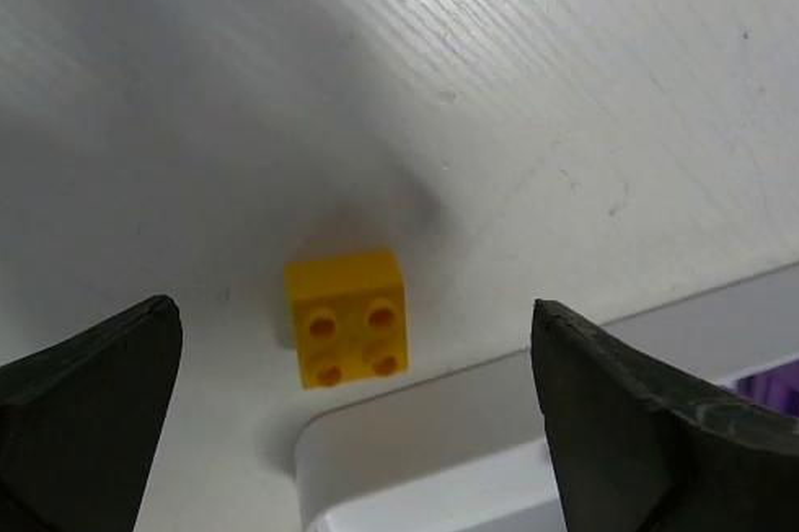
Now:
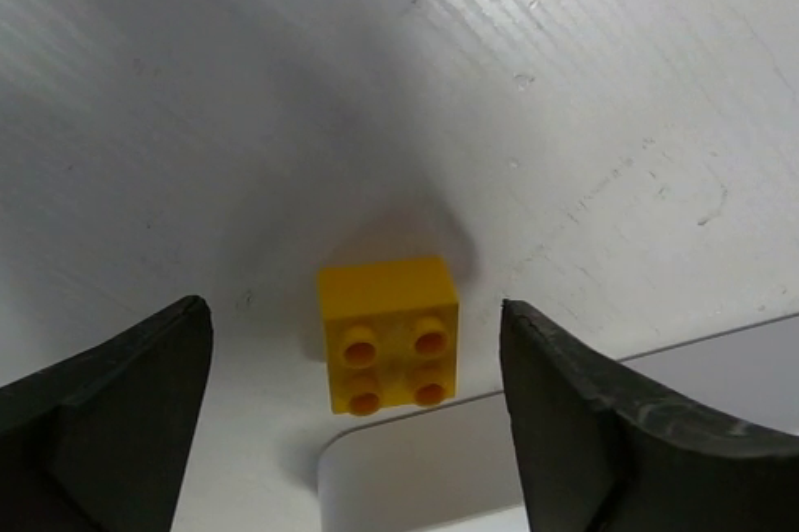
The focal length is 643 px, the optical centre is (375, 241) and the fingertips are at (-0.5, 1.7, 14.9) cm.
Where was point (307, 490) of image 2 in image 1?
[286, 473]
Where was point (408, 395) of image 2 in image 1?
[367, 367]
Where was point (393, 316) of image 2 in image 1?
[349, 298]
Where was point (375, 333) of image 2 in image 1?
[335, 313]
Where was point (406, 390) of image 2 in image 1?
[364, 362]
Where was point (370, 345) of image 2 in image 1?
[330, 321]
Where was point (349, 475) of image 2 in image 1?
[322, 449]
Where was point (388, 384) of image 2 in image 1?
[348, 357]
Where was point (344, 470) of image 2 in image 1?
[318, 446]
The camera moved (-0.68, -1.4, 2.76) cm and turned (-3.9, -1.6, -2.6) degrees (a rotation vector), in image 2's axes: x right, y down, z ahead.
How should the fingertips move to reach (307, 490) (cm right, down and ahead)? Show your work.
Match in image 1: (286, 473)
Lens distortion: small
Corrected for the turn = (286, 473) rotated by (3.9, 1.6, 2.6) degrees = (297, 420)
Shift in y = 420 − 490 = -70 px
Pixels from centre = 420 − 241 = 179 px
Depth = (focal length × move down − pixels from centre × move ahead) / shift = (643 × (-1.4) − 179 × 2.76) / (-70) = (-900.2 − 494.04) / (-70) = -1394.24 / (-70) = 19.9 cm
Right of the camera = (x − centre x) × depth / focal length = (307 − 375) × 19.9 / 643 = -2.1 cm
Down from the camera = (y − centre y) × depth / focal length = (490 − 241) × 19.9 / 643 = 7.7 cm
From the fingertips = (right, down, depth) − fingertips = (-2.1, 7.7, 19.9) − (-0.5, 1.7, 14.9) = (-1.6, 6.0, 5.0) cm
Between the fingers? no
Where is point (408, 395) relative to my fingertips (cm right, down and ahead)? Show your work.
Match in image 1: (367, 367)
Lens distortion: small
Corrected for the turn = (367, 367) rotated by (3.9, 1.6, 2.6) degrees = (380, 322)
Shift in y = 322 − 395 = -73 px
Pixels from centre = 322 − 241 = 81 px
Depth = (focal length × move down − pixels from centre × move ahead) / shift = (643 × (-1.4) − 81 × 2.76) / (-73) = (-900.2 − 223.56) / (-73) = -1123.76 / (-73) = 15.4 cm
Right of the camera = (x − centre x) × depth / focal length = (408 − 375) × 15.4 / 643 = 0.8 cm
Down from the camera = (y − centre y) × depth / focal length = (395 − 241) × 15.4 / 643 = 3.7 cm
From the fingertips = (right, down, depth) − fingertips = (0.8, 3.7, 15.4) − (-0.5, 1.7, 14.9) = (1.3, 2.0, 0.5) cm
Between the fingers? maybe
